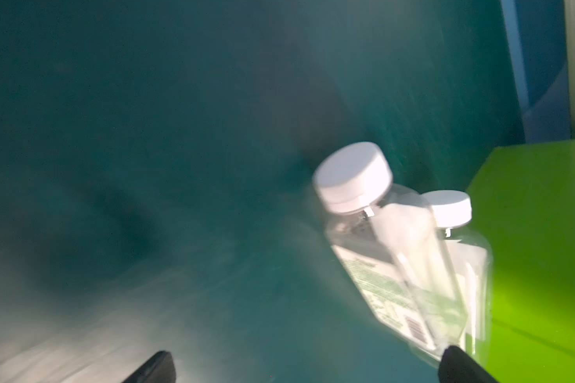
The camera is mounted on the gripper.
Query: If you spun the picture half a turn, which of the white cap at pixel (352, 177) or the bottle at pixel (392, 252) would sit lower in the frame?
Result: the white cap
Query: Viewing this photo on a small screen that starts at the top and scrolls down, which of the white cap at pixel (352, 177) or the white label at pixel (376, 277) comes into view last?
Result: the white label
